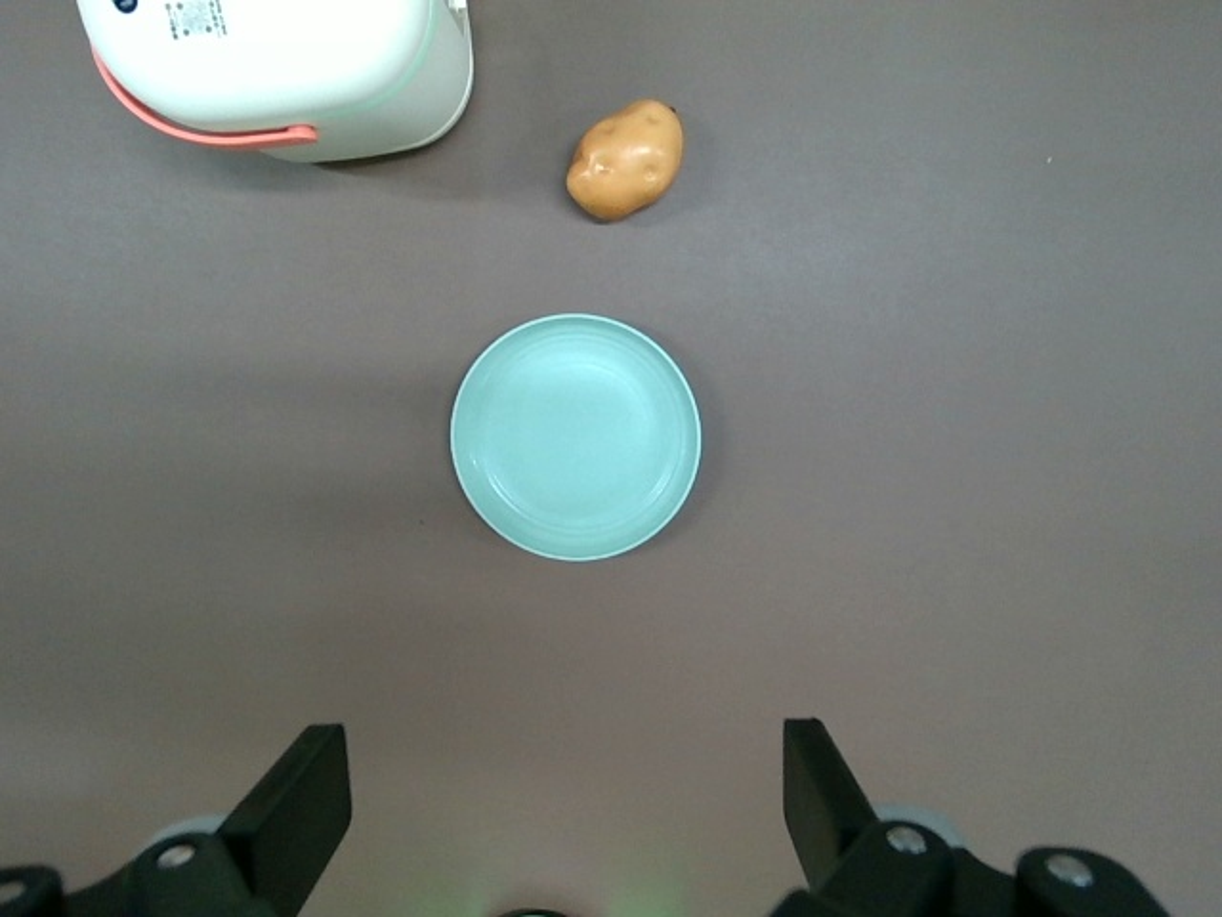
Prompt: In this picture, how far from the camera is the rice cooker at pixel (302, 81)?
1: 40.6cm
2: 69.2cm
Response: 1

Prompt: Okay, the potato at pixel (625, 161) versus the pale green plate at pixel (575, 428): which one's closer to the camera?
1: the pale green plate
2: the potato
Response: 2

Prompt: Edge to edge, how wide is the potato at pixel (625, 161)?
1: 16.5cm
2: 4.8cm
3: 8.9cm
Response: 3

Prompt: the pale green plate at pixel (575, 428), width
1: 19.9cm
2: 3.6cm
3: 11.3cm
4: 6.4cm
Response: 1

